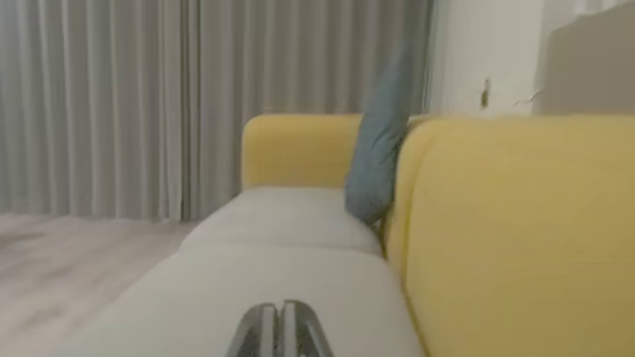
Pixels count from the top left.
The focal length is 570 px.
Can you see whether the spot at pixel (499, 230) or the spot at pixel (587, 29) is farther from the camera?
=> It's the spot at pixel (587, 29).
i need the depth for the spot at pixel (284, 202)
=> About 2.06 m.
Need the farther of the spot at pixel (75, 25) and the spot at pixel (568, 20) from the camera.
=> The spot at pixel (75, 25) is more distant.
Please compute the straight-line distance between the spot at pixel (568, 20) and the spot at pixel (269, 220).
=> 0.94 m or so.
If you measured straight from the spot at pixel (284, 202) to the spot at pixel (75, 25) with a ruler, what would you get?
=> Estimated: 2.27 m.
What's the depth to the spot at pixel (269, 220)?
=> About 1.73 m.
